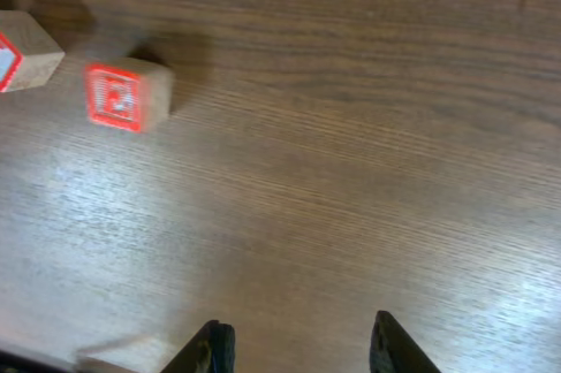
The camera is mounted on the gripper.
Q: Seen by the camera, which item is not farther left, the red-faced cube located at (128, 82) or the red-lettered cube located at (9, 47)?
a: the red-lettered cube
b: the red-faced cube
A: b
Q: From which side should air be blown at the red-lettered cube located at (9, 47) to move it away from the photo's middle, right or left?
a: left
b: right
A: b
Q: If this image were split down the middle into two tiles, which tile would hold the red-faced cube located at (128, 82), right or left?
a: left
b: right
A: a
